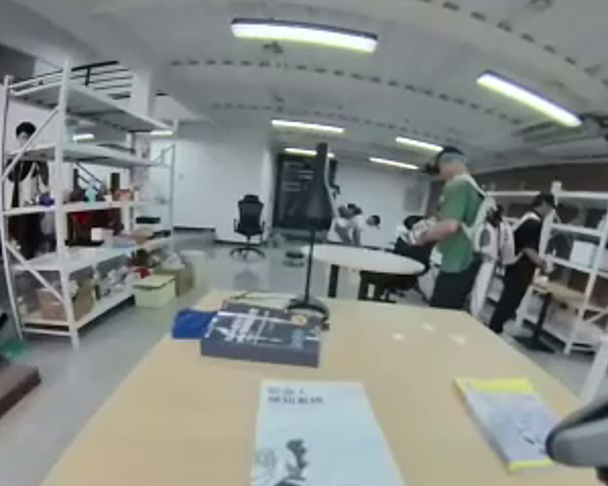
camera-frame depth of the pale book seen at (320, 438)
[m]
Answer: I'd say 0.37 m.
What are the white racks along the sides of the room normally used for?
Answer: They are used for storing items on shelves.
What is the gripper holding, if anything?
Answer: Nothing visible
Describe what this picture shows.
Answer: A wooden table with several books and a dark stand on it sits in a bright workshop-like room with white shelves, a round table and several people in the background.
